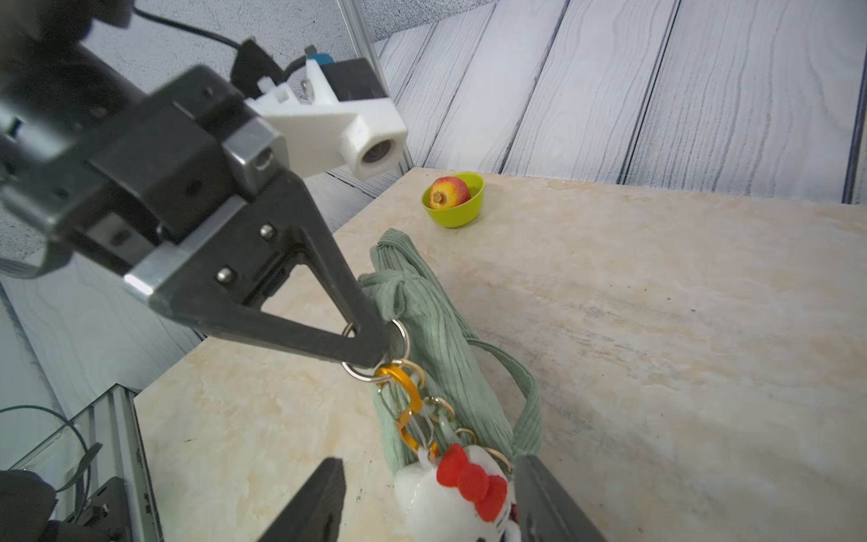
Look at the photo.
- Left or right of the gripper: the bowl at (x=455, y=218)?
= right
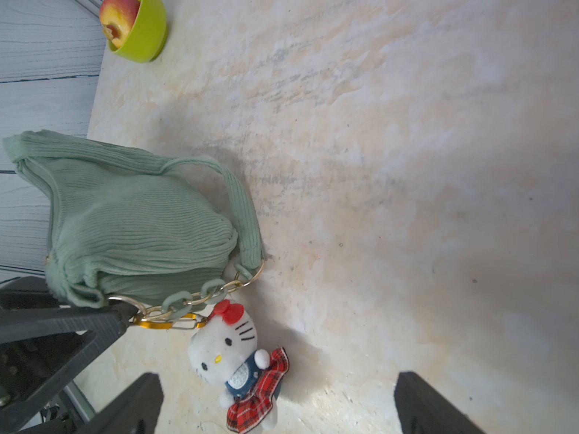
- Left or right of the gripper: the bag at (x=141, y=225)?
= left
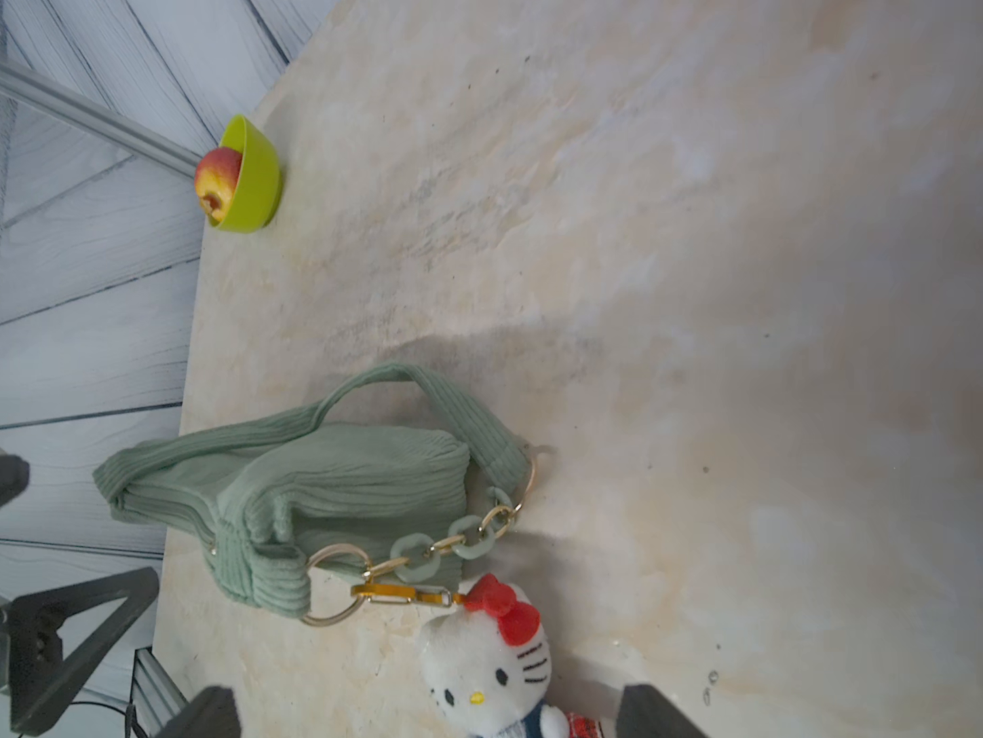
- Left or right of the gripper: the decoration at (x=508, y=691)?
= right
